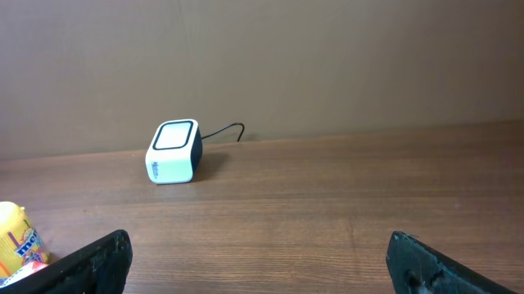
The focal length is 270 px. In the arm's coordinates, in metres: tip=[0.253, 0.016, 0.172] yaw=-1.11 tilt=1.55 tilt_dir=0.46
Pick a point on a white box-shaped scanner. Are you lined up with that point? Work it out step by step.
White box-shaped scanner: pixel (173, 155)
Going straight down, the gripper lands: below the picture
Error right in the picture: about -0.175 m
Error up in the picture: about 0.362 m
Picture right, in the arm's axes = (cos(yaw), sin(yaw)) = (cos(-1.11), sin(-1.11)) = (0.445, -0.896)
Picture up, in the arm's axes = (-sin(yaw), cos(yaw)) = (0.896, 0.445)
Move = error right * picture right + error up * picture up = -0.175 * (0.445, -0.896) + 0.362 * (0.896, 0.445) = (0.246, 0.318) m
Goal = tip + move = (0.253, 0.016) + (0.246, 0.318) = (0.499, 0.334) m
Distance to move = sqrt(0.246^2 + 0.318^2) = 0.402 m
Lined up (within 0.02 m)? 0.402 >= 0.02, so no
